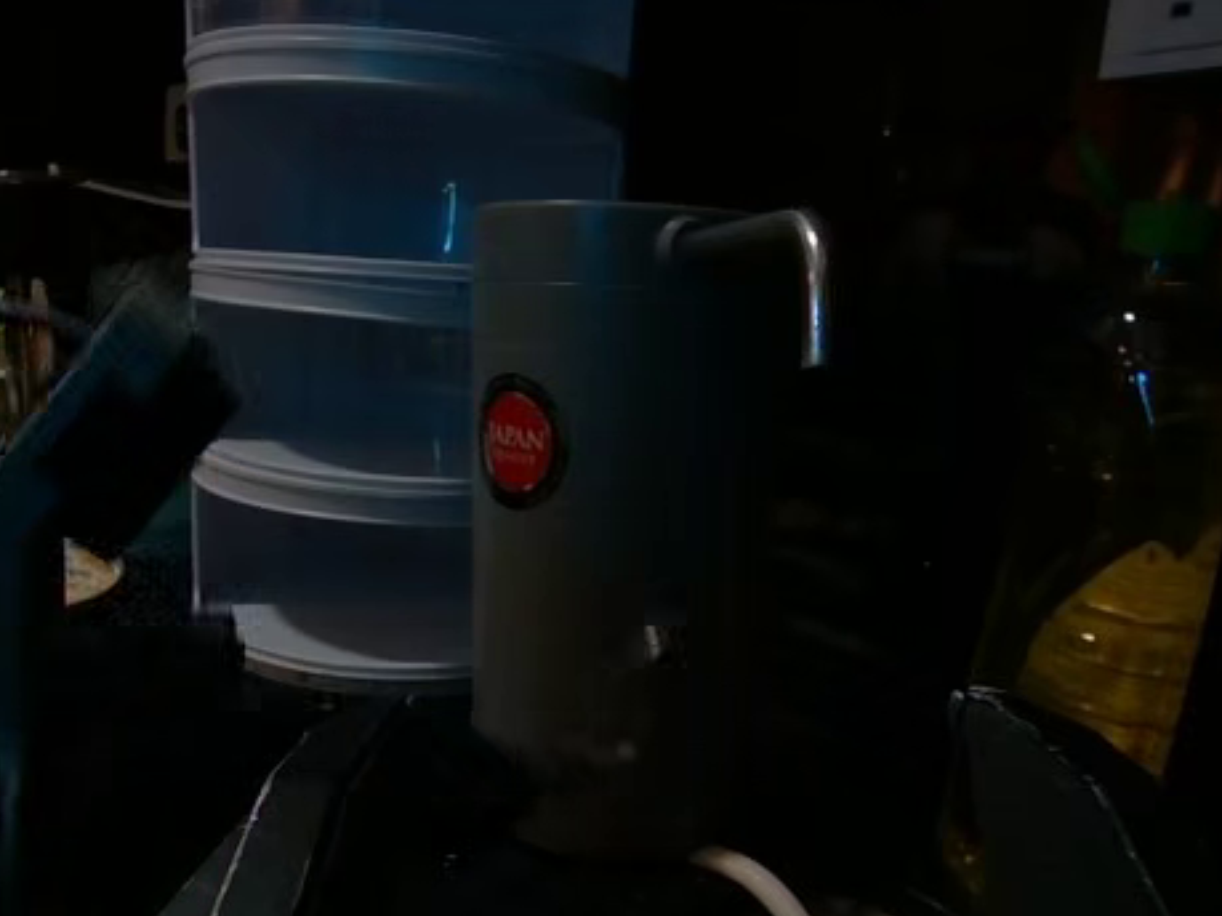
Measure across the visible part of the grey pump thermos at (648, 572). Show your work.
Actual size ~ 23.6 cm
Edge pixels: (647, 856), (651, 206)
Size in the image = sqrt((651 - 647)**2 + (856 - 206)**2) = 650 px
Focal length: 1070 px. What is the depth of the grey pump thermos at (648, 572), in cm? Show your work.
Depth = focal length * actual size / size in the image = 1070 * 23.6 / 650 = 38.8 cm
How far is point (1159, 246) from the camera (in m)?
0.353
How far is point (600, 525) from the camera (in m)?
0.375
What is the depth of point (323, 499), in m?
0.511
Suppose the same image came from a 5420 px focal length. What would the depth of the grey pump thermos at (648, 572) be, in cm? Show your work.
Depth = focal length * actual size / size in the image = 5420 * 23.6 / 650 = 196.8 cm
